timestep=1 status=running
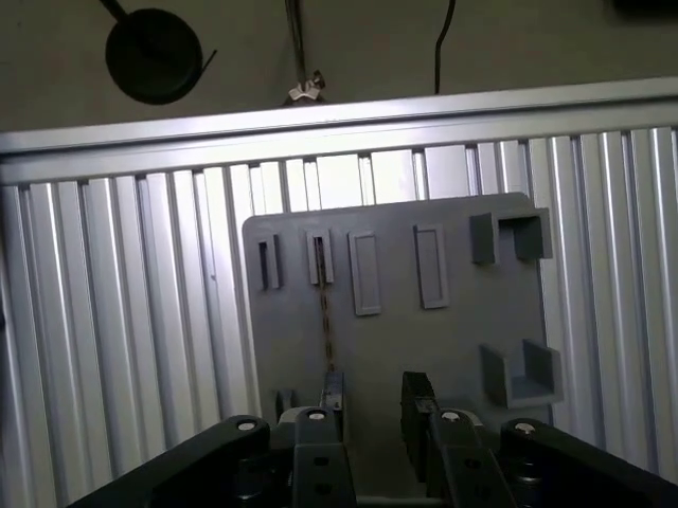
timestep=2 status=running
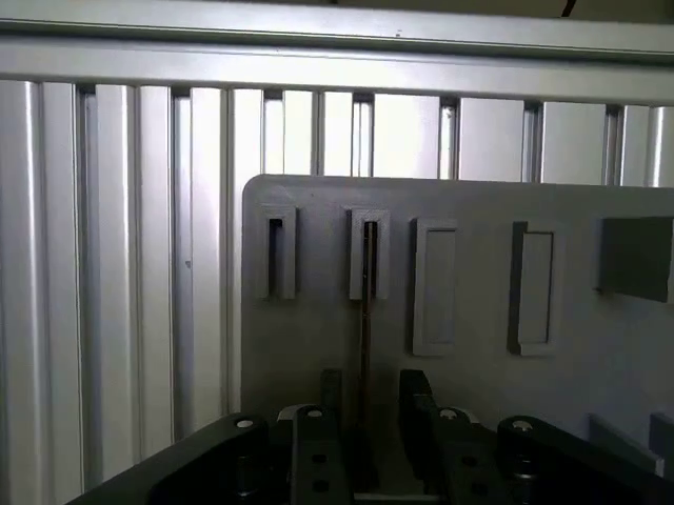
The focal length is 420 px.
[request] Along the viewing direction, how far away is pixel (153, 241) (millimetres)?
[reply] 180 mm
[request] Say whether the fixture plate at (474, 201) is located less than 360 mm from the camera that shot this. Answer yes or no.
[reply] Yes
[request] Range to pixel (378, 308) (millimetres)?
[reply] 180 mm
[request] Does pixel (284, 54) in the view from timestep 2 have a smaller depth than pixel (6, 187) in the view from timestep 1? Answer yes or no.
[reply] Yes
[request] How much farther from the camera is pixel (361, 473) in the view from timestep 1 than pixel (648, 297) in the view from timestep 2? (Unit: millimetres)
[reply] 137 mm
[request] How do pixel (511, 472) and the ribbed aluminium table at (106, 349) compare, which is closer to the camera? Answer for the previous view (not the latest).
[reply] Pixel (511, 472)
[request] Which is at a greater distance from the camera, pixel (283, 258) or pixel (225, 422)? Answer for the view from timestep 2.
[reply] Pixel (283, 258)
